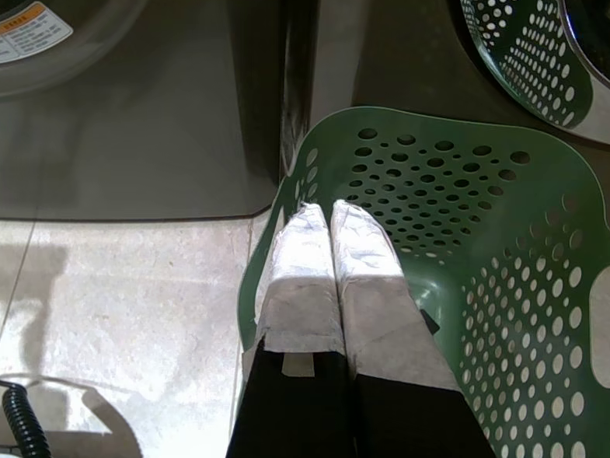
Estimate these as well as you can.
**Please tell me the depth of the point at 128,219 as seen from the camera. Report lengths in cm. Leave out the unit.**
78.3

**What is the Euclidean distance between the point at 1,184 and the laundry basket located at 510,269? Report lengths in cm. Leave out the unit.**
68.2

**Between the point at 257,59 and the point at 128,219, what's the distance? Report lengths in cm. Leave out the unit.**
39.5

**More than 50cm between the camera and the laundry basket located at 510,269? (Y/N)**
Y

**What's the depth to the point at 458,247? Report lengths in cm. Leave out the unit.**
68.8

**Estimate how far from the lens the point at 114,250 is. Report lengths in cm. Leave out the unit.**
76.9

